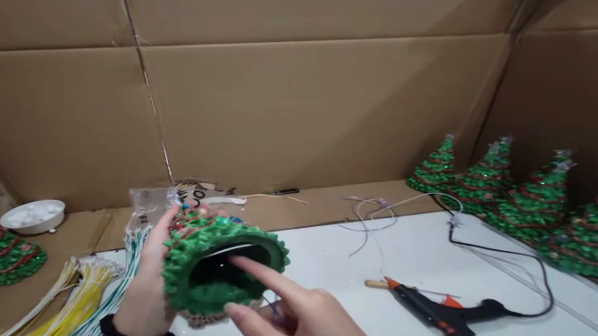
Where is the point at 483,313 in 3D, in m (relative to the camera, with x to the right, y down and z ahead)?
(0.243, 0.264, 0.434)

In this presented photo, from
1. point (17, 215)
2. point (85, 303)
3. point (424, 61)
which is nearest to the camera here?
point (85, 303)

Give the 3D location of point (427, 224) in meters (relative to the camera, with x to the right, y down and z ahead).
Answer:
(0.259, 0.159, 0.653)

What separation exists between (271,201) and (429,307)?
0.384 metres

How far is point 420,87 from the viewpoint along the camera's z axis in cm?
71.2

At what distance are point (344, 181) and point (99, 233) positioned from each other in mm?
614

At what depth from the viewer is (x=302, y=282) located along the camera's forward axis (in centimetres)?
46.0

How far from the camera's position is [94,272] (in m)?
0.378

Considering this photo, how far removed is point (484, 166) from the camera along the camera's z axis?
67.1 cm

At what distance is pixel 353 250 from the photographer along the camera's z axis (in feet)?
1.807

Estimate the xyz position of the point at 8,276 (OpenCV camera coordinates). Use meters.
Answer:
(-0.469, 0.235, 0.360)

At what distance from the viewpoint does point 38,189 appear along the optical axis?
0.503 metres

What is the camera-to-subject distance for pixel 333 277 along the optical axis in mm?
476

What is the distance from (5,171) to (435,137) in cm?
100.3

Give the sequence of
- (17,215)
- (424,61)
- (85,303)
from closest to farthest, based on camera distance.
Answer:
(85,303), (17,215), (424,61)

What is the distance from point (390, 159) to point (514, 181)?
0.920 ft

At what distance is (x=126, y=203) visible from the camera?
604mm

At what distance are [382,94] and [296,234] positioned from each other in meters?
0.454

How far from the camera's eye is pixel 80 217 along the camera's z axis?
54.6cm

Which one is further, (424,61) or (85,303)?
(424,61)

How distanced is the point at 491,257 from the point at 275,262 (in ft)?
1.646

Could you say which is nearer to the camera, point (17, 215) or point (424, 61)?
point (17, 215)
